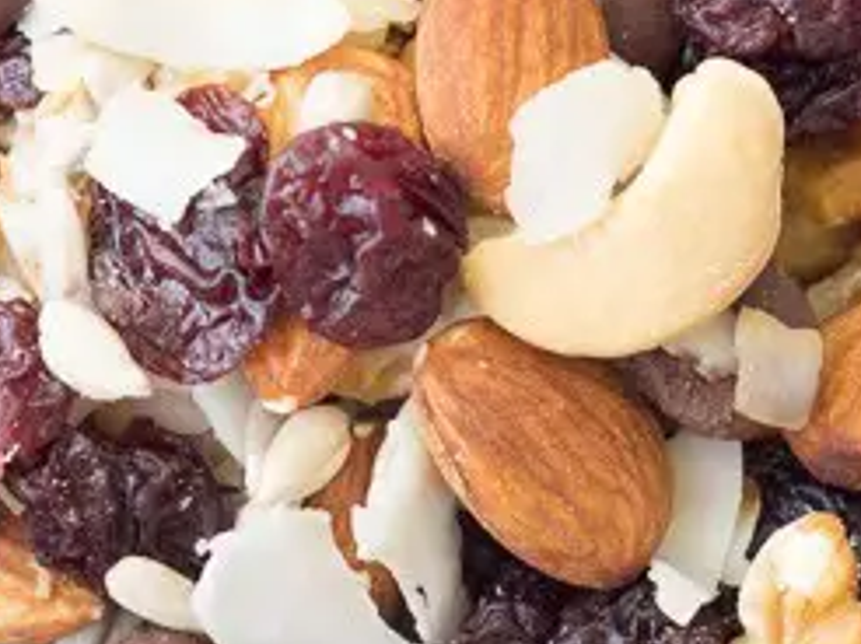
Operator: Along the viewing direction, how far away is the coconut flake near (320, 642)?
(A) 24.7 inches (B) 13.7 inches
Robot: B
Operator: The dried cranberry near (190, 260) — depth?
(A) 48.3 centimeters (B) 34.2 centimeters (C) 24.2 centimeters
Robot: B
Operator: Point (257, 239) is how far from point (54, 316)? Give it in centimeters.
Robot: 1.4 centimeters.
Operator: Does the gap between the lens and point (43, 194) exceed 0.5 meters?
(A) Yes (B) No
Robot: B
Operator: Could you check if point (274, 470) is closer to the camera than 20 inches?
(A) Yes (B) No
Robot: A
